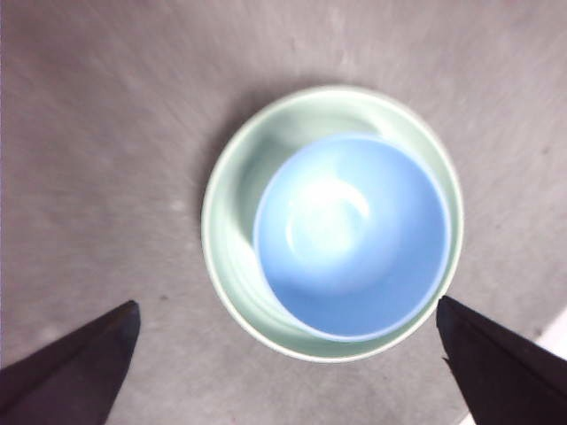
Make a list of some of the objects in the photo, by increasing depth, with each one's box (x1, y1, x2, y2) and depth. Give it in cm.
- light green bowl: [202, 86, 463, 362], 30.0 cm
- blue cup: [253, 134, 451, 342], 32.1 cm

